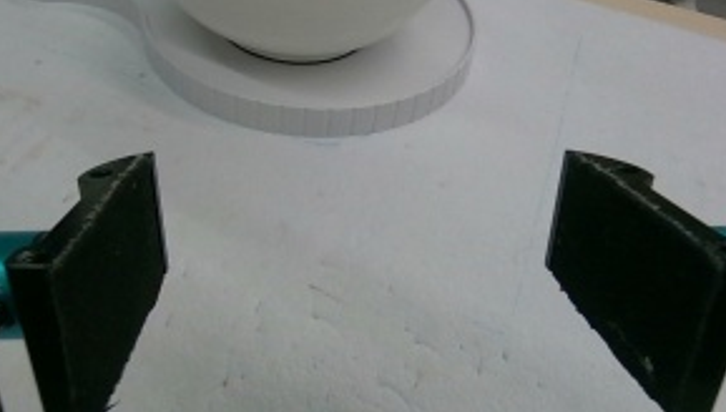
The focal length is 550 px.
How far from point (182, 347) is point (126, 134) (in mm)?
102

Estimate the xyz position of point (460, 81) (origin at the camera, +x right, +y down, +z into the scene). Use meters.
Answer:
(0.046, -0.060, 0.269)

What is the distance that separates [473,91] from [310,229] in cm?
11.9

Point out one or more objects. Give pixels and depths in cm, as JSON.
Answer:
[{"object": "white bowl", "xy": [310, 1], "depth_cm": 19.3}]

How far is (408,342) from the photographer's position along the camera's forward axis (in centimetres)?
17.4

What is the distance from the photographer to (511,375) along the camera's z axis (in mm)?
172

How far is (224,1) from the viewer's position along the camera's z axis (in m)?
0.198

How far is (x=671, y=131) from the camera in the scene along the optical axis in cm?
26.9

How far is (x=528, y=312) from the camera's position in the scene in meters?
0.188

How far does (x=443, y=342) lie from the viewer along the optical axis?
0.577 feet

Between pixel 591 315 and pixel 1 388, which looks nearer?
pixel 591 315

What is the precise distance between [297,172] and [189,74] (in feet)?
0.216

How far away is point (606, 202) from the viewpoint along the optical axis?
98mm

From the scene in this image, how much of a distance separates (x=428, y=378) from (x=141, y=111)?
160 millimetres

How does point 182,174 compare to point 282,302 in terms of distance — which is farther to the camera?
point 182,174

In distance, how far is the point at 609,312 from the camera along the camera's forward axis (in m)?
0.098

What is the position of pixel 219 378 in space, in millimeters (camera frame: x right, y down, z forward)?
(-42, 51, 157)
